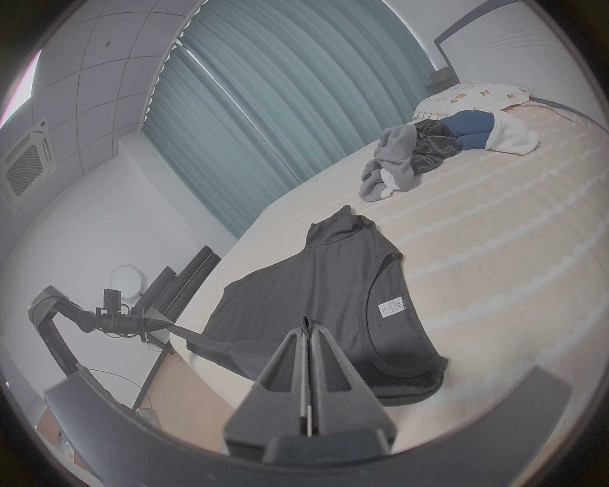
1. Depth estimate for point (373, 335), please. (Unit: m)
0.176 m
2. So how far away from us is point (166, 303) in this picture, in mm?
1688 mm
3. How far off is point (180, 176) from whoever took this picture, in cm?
207.1 cm
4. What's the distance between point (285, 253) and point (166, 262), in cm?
231.1 cm
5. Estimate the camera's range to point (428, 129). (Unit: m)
0.326 m
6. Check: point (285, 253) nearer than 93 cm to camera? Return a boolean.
true
